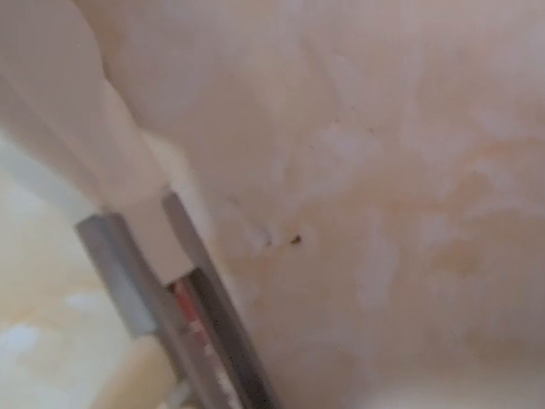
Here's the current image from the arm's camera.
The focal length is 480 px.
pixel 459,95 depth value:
3 in
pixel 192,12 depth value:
4 in
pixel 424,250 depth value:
4 in
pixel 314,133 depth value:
4 in
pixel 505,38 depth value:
3 in
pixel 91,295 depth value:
5 in
